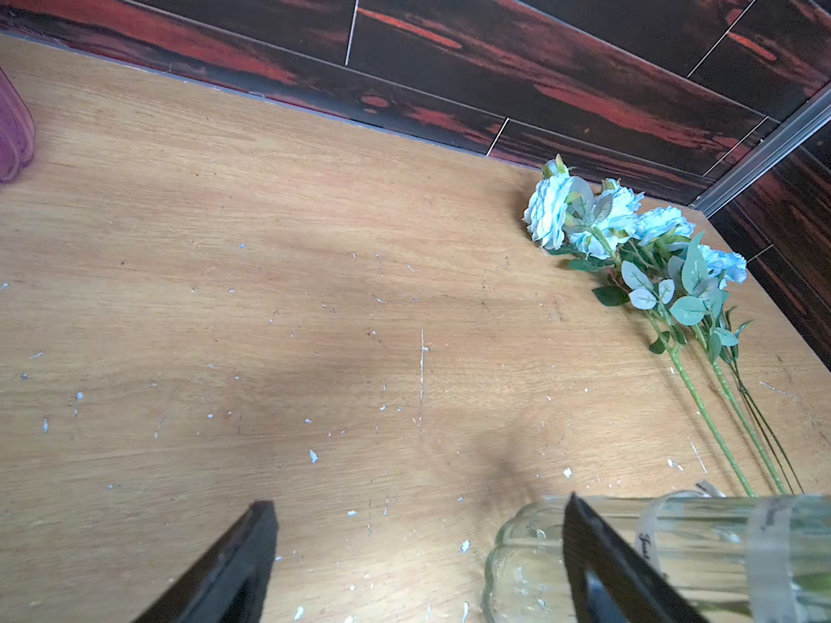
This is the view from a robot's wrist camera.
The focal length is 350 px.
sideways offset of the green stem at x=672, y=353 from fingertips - right by 270 millimetres
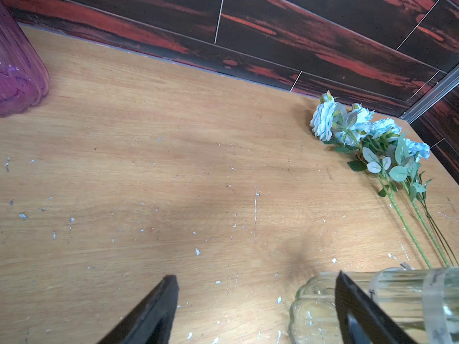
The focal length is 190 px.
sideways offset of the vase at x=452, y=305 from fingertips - right by 106 millimetres
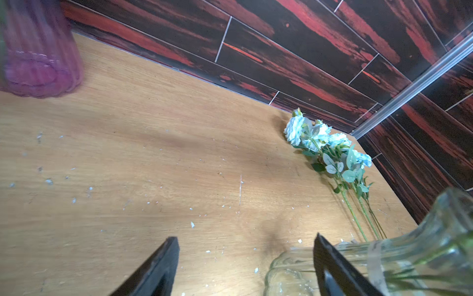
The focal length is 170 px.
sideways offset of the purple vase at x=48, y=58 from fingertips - left by 251 millimetres
